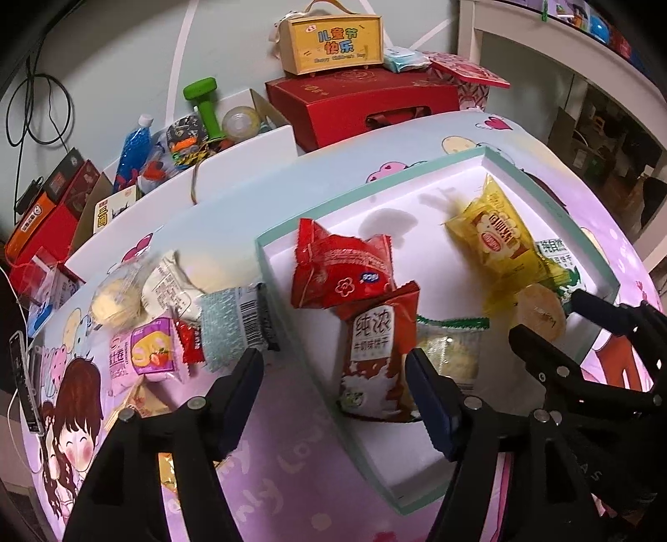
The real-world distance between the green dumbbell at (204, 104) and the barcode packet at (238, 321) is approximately 19 in.
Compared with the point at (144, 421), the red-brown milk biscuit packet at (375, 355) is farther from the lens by 3 in.
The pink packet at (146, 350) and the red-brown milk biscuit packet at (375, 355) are 7 in apart.
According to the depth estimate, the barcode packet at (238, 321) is 7 in from the camera.
